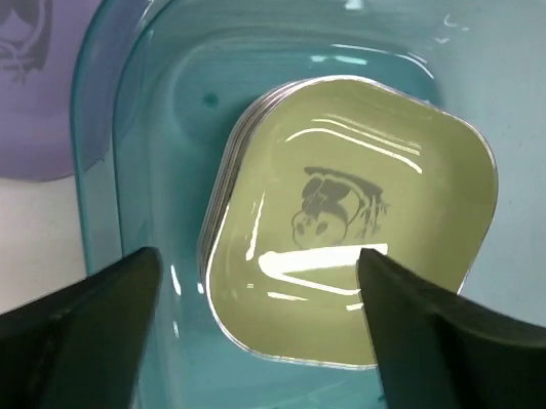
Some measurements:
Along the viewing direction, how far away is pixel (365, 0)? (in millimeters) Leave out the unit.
236

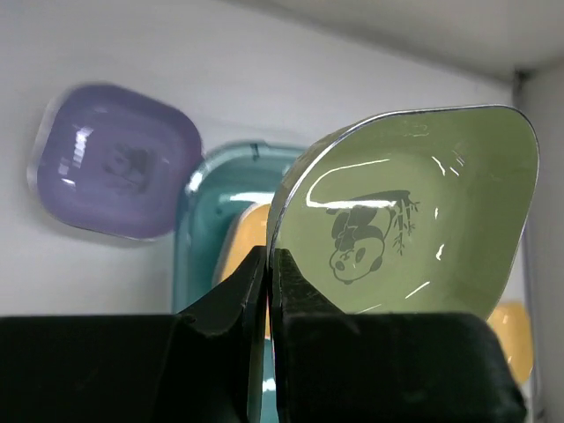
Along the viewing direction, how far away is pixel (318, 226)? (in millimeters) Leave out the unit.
161

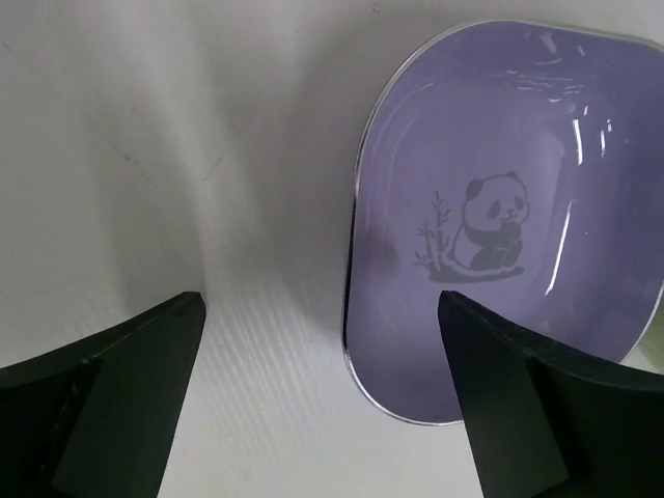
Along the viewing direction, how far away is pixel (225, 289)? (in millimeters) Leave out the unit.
154

